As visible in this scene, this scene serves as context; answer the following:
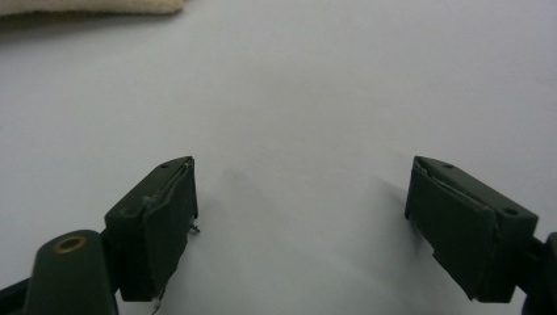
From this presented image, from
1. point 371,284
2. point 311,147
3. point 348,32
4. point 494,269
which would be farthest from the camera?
point 348,32

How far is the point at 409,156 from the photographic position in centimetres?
11.9

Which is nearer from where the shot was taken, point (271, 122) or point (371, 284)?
point (371, 284)

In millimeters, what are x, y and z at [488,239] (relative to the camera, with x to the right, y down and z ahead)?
(45, 17, 60)

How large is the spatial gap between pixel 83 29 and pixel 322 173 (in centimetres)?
15.3

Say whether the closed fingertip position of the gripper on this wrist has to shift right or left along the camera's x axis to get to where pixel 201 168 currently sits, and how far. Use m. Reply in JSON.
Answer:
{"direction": "left", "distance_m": 0.040}

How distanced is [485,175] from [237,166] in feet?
0.331

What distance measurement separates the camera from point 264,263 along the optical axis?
0.099 meters

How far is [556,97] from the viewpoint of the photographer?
13.5 cm

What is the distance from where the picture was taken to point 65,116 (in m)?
0.129

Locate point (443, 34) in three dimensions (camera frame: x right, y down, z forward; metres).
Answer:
(0.091, -0.067, 0.156)

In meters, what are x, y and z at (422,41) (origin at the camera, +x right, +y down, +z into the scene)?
(0.078, -0.063, 0.153)

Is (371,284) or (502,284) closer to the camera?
(502,284)

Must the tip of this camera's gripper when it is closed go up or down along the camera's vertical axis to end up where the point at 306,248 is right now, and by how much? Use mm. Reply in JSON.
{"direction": "down", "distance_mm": 26}

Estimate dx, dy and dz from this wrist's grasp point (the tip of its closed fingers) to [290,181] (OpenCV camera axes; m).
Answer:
(-0.004, 0.003, 0.001)

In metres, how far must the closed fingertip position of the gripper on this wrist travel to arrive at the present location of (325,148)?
0.017

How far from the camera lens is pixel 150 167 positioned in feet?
0.380

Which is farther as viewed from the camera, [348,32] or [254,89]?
[348,32]

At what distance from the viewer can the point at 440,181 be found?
0.250 ft

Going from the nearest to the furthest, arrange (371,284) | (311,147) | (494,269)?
(494,269) → (371,284) → (311,147)

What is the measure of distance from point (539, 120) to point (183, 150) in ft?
0.523

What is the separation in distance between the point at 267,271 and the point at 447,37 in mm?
153

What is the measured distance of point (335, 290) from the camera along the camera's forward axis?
0.095 m

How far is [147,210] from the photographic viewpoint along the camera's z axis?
0.062m

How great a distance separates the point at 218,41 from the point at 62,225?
110 millimetres

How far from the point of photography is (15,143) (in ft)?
0.399

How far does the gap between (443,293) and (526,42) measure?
149mm
